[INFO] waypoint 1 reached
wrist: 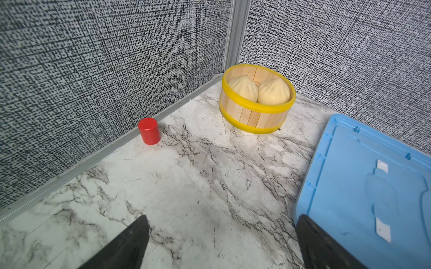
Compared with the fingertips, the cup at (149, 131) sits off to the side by 11.5 cm left.
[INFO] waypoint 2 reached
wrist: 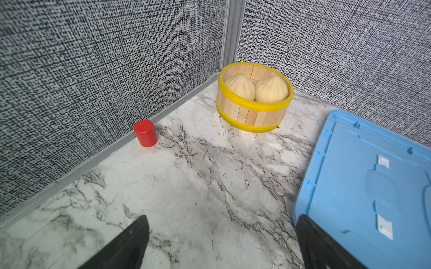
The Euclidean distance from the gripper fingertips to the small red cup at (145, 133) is 20.1 cm.
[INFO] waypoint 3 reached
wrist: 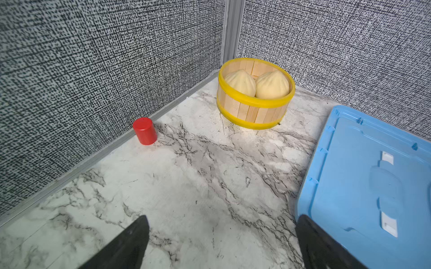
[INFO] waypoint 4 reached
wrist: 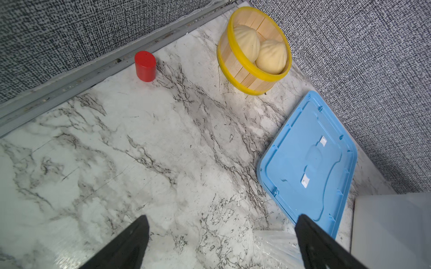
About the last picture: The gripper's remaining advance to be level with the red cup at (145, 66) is 19.0 cm.
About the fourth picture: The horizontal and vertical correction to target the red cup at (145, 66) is 11.3 cm left and 7.6 cm up.
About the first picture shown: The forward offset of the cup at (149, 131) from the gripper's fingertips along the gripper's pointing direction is 16.3 cm.
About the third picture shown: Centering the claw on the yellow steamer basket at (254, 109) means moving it 6.3 cm right and 0.7 cm up.
